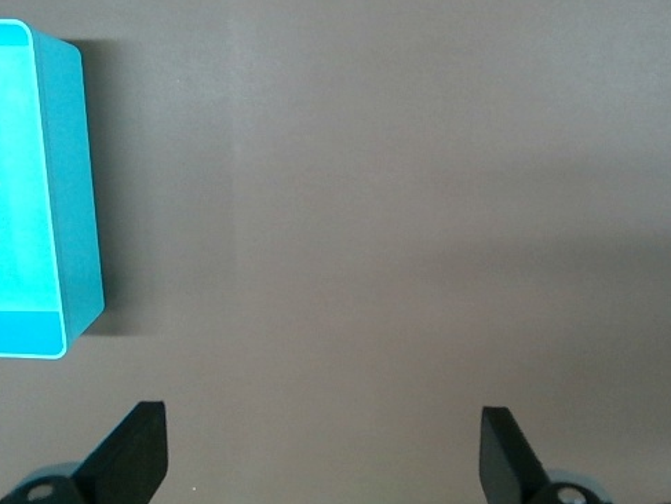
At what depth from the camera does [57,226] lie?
1.726 feet

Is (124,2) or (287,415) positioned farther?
(287,415)

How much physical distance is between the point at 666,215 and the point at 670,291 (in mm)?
89

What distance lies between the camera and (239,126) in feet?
1.90

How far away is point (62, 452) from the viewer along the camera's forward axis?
0.69 meters

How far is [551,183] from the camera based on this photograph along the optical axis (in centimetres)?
57.1

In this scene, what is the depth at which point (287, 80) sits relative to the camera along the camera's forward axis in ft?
1.85

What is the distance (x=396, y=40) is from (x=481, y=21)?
9.0 cm

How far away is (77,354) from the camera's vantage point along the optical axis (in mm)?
658

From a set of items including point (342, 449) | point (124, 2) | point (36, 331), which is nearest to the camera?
point (124, 2)

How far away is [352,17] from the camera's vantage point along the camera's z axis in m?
0.54

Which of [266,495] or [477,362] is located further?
[266,495]

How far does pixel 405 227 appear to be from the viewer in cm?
59.3

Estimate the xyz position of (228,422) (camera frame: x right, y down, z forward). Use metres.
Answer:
(-0.131, 0.209, 0.667)

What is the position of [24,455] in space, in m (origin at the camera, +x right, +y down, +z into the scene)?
(-0.393, 0.257, 0.696)

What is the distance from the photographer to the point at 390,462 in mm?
667

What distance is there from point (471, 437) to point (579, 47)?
0.46m

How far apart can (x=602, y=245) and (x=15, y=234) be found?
66.8 cm

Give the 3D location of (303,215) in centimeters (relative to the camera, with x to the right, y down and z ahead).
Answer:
(-3.5, -4.1, 59.7)

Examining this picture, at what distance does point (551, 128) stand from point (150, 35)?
1.433 feet

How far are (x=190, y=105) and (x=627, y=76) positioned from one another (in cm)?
46.4

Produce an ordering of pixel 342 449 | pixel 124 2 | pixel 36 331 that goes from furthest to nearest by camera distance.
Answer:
1. pixel 342 449
2. pixel 36 331
3. pixel 124 2

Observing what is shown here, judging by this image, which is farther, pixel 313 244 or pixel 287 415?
pixel 287 415
